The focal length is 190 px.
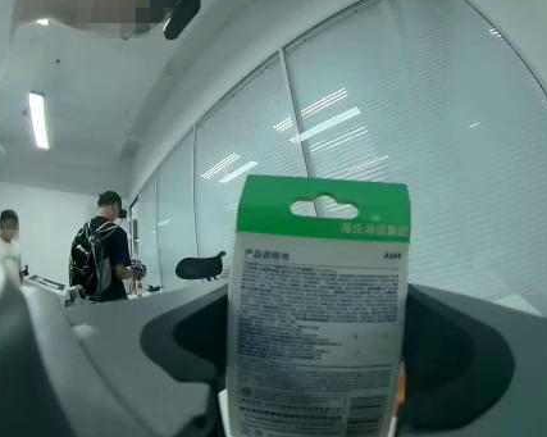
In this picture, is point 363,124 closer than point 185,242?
Yes

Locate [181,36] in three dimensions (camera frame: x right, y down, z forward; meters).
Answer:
(-1.075, -1.792, 1.458)

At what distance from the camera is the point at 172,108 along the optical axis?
2.049m

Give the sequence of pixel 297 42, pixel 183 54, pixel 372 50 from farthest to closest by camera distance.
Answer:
pixel 183 54 → pixel 297 42 → pixel 372 50

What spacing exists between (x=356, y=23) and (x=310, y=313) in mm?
1214

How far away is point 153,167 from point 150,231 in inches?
32.54

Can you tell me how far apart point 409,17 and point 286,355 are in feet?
3.830

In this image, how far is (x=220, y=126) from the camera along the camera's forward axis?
4.451 ft

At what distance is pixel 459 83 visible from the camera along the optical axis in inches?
14.92

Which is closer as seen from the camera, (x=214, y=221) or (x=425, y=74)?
(x=425, y=74)

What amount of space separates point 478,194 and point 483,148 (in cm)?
16.0

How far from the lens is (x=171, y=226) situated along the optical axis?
6.392 feet

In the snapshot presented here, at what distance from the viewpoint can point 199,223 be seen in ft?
5.032

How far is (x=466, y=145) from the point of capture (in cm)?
40.3

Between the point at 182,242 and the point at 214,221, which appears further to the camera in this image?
the point at 182,242

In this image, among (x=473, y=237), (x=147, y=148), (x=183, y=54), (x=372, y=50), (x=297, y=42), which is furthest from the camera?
(x=147, y=148)

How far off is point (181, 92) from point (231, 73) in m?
1.032

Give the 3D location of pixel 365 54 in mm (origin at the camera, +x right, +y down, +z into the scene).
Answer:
(387, -742, 616)

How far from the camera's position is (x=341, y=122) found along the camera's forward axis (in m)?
0.726

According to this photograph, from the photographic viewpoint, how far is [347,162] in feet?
2.355

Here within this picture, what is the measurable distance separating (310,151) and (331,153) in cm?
10.8

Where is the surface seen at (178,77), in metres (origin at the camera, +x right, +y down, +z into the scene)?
(-1.243, -1.635, 1.951)

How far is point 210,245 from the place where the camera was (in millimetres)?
1415
